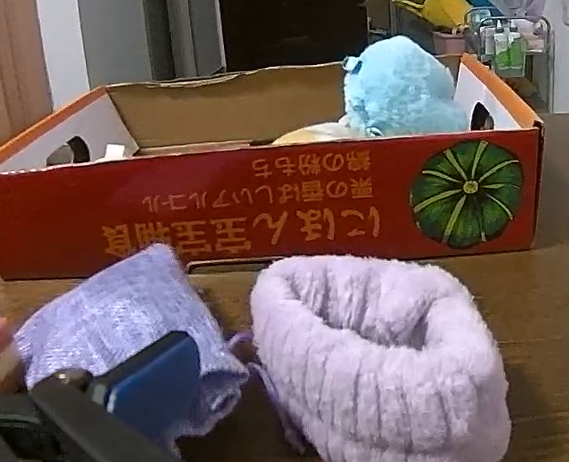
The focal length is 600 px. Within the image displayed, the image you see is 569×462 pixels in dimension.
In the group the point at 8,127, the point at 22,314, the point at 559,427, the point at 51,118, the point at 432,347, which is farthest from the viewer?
the point at 8,127

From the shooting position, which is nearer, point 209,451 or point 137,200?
point 209,451

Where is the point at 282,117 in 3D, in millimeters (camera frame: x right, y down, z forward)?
(-3, -98, 514)

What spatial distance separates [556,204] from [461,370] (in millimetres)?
235

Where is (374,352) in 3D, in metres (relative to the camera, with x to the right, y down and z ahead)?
(0.025, 0.035, 0.168)

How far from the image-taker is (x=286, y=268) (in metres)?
0.22

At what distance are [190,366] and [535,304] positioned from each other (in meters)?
0.19

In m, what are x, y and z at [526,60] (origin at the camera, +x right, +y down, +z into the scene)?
(0.792, -0.570, 1.816)

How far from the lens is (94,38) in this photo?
276.8 centimetres

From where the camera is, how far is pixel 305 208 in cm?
30.4

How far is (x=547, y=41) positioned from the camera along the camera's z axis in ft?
5.87

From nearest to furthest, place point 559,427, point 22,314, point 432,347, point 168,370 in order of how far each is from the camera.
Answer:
point 168,370
point 432,347
point 559,427
point 22,314

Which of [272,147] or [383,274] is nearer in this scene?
[383,274]

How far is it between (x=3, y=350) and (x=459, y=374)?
0.19 metres

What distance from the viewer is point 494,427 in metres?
0.16

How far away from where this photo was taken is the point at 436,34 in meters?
2.56

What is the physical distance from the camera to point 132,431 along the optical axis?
0.255 ft

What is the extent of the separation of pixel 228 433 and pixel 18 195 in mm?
192

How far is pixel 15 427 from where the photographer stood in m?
0.09

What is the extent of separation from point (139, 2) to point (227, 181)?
3335 millimetres

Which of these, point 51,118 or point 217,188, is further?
point 51,118

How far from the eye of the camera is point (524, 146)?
0.28 m

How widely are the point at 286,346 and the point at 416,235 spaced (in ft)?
0.46
